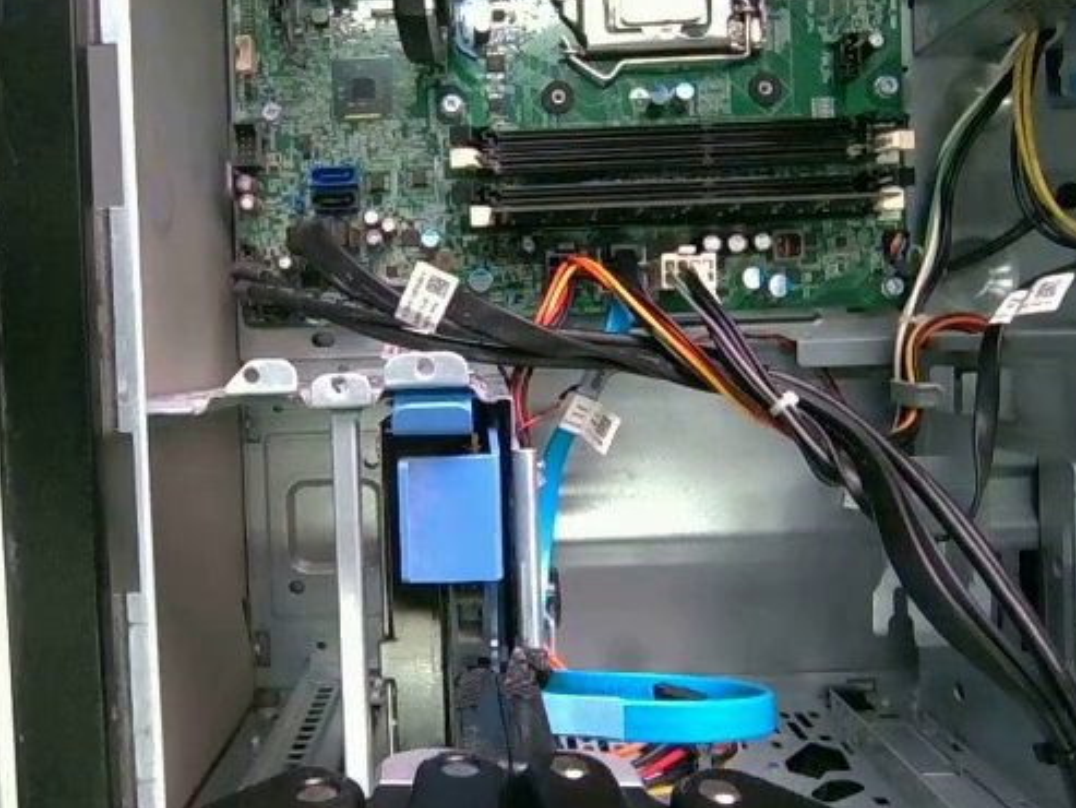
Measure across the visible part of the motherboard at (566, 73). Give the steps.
Physical size: about 24.3 cm
Opposite edges: (232, 73), (902, 73)
Size in the image = 902 - 232 = 670 px
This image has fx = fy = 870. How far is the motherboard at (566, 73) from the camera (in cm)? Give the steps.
Depth = focal length * physical size / size in the image = 870 * 24.3 / 670 = 31.6 cm
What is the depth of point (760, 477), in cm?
33.3
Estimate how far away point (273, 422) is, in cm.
33.5
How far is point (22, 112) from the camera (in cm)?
16.2
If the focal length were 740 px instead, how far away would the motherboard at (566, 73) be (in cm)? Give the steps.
Depth = focal length * physical size / size in the image = 740 * 24.3 / 670 = 26.8 cm
